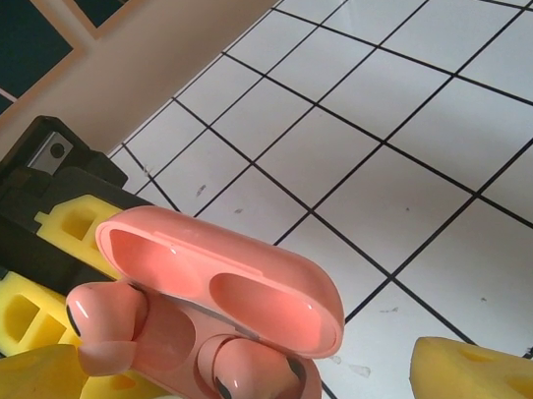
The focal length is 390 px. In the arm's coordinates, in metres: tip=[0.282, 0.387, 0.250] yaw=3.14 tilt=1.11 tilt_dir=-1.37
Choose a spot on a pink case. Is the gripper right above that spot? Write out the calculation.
Pink case: pixel (213, 282)
Where the gripper would land: (243, 361)
Gap right in the image ≈ 0.002 m
Gap up in the image ≈ 0.012 m
Image right, in the arm's axes = (cos(yaw), sin(yaw)) = (cos(3.14), sin(3.14)) = (-1.000, 0.002)
Image up, in the arm's axes = (-sin(yaw), cos(yaw)) = (-0.002, -1.000)
Move = gap right × image right + gap up × image up = 0.002 × (-1.000, 0.002) + 0.012 × (-0.002, -1.000) = (-0.002, -0.012) m
Goal = tip + move = (0.282, 0.387) + (-0.002, -0.012) = (0.280, 0.375) m
Length of the move = √((-0.002)² + (-0.012)²) = 0.012 m
Lined up (within 0.02 m)? 0.012 < 0.02, so yes
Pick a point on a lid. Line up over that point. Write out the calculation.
Lid: pixel (284, 280)
Where the gripper would land: (243, 361)
Gap right in the image ≈ 0.018 m
Gap up in the image ≈ 0.008 m
Image right, in the arm's axes = (cos(yaw), sin(yaw)) = (cos(3.14), sin(3.14)) = (-1.000, 0.002)
Image up, in the arm's axes = (-sin(yaw), cos(yaw)) = (-0.002, -1.000)
Move = gap right × image right + gap up × image up = 0.018 × (-1.000, 0.002) + 0.008 × (-0.002, -1.000) = (-0.018, -0.008) m
Goal = tip + move = (0.282, 0.387) + (-0.018, -0.008) = (0.264, 0.379) m
Length of the move = √((-0.018)² + (-0.008)²) = 0.01970 m
Lined up to begin with (within 0.02 m)? 0.01970 < 0.02, so yes
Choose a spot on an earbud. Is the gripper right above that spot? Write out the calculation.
Earbud: pixel (107, 312)
Where the gripper would land: (243, 361)
Gap right in the image ≈ -0.024 m
Gap up in the image ≈ 0.009 m
Image right, in the arm's axes = (cos(yaw), sin(yaw)) = (cos(3.14), sin(3.14)) = (-1.000, 0.002)
Image up, in the arm's axes = (-sin(yaw), cos(yaw)) = (-0.002, -1.000)
Move = gap right × image right + gap up × image up = -0.024 × (-1.000, 0.002) + 0.009 × (-0.002, -1.000) = (0.024, -0.009) m
Goal = tip + move = (0.282, 0.387) + (0.024, -0.009) = (0.306, 0.378) m
Length of the move = √(0.024² + (-0.009)²) = 0.026 m
Lined up (within 0.02 m)? 0.026 ≥ 0.02, so no
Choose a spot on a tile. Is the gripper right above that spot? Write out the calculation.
Tile: pixel (393, 203)
Where the gripper would land: (243, 361)
Gap right in the image ≈ 0.057 m
Gap up in the image ≈ 0.185 m
Image right, in the arm's axes = (cos(yaw), sin(yaw)) = (cos(3.14), sin(3.14)) = (-1.000, 0.002)
Image up, in the arm's axes = (-sin(yaw), cos(yaw)) = (-0.002, -1.000)
Move = gap right × image right + gap up × image up = 0.057 × (-1.000, 0.002) + 0.185 × (-0.002, -1.000) = (-0.057, -0.185) m
Goal = tip + move = (0.282, 0.387) + (-0.057, -0.185) = (0.225, 0.202) m
Length of the move = √((-0.057)² + (-0.185)²) = 0.194 m
Lined up (within 0.02 m)? 0.194 ≥ 0.02, so no
